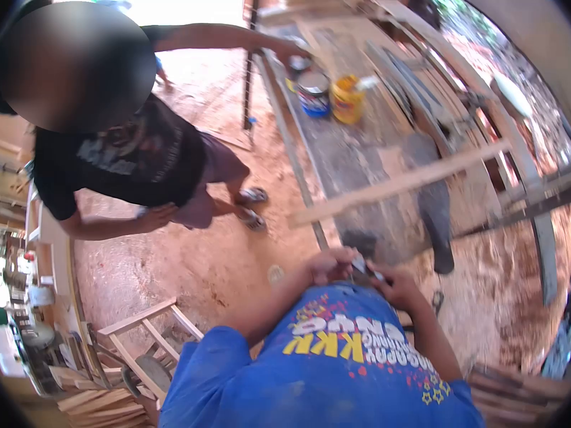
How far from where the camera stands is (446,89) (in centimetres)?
60.2

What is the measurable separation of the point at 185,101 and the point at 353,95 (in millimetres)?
1956

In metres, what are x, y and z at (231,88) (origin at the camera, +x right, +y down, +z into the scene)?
(-0.510, -1.159, 1.753)

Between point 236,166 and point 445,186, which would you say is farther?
point 236,166

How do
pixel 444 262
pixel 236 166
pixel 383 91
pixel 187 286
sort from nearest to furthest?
pixel 444 262
pixel 383 91
pixel 236 166
pixel 187 286

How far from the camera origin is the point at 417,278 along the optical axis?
4.109 feet

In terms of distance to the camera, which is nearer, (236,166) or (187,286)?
(236,166)

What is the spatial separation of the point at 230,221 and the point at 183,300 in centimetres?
71.6

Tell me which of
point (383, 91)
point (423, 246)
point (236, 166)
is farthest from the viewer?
point (236, 166)

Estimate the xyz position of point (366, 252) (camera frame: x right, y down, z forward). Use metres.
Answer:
(0.223, 0.108, 0.570)

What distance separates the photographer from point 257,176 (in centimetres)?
155.6

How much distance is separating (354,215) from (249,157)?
1189 mm

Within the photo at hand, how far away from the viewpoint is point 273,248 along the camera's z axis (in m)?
1.413

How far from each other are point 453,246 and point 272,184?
1.422m

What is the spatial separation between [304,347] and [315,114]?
0.665 metres

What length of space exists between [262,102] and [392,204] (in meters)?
1.373

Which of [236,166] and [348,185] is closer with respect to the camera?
[348,185]

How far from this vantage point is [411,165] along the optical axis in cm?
55.6

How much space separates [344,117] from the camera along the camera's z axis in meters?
0.625

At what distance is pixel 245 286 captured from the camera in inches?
55.07

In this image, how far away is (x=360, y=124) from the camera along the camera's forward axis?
0.652 m

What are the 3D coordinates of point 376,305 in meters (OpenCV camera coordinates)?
(0.167, 0.170, 0.356)

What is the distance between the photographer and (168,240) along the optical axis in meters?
1.546
